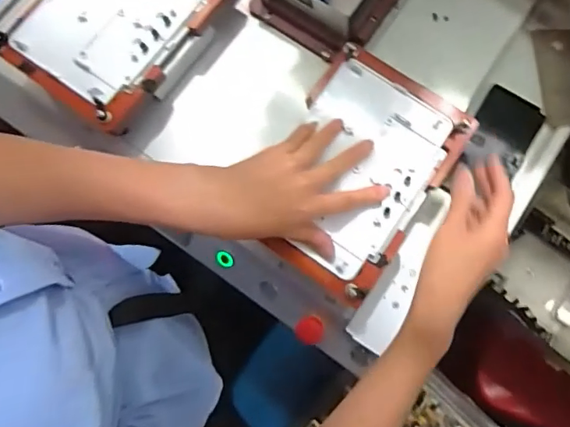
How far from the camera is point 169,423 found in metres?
0.517

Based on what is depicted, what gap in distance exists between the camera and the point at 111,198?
1.287 ft

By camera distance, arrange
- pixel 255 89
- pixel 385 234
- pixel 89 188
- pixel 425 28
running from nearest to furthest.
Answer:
pixel 89 188
pixel 385 234
pixel 425 28
pixel 255 89

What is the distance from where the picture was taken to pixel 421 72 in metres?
0.506

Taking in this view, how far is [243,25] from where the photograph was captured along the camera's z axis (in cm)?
56.8

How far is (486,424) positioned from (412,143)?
541 millimetres

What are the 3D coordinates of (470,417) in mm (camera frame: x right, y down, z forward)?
(296, 318, 776)

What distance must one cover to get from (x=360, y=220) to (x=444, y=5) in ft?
0.869

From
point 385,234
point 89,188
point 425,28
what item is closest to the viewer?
point 89,188

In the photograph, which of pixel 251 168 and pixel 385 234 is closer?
pixel 251 168

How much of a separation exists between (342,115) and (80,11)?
0.299 m

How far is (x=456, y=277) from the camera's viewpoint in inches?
16.23

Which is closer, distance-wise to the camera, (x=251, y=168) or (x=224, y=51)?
(x=251, y=168)

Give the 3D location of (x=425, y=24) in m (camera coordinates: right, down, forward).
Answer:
(0.158, -0.213, 0.507)

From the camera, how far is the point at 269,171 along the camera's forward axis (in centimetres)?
41.3

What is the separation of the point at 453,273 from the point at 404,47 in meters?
0.257

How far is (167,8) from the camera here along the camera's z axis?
0.518m

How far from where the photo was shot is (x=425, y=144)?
18.12 inches

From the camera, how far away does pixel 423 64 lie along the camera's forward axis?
50.6 cm

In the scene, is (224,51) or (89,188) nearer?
(89,188)

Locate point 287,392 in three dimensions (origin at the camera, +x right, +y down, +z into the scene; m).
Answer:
(0.012, 0.302, 0.892)

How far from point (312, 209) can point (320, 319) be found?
0.491 ft

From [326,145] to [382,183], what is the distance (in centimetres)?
6.8
